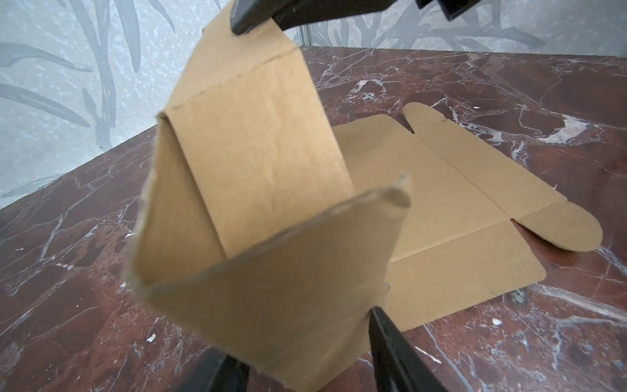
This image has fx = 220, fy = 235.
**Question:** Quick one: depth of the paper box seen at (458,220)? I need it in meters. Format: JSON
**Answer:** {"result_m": 0.191}

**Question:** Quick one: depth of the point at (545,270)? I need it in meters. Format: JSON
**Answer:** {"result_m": 0.157}

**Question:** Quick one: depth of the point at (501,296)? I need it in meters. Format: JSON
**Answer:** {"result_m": 0.152}

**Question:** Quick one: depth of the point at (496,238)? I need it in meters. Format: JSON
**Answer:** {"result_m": 0.175}

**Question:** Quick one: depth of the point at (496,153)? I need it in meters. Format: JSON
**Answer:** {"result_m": 0.236}

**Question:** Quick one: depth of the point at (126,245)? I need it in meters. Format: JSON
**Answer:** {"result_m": 0.252}

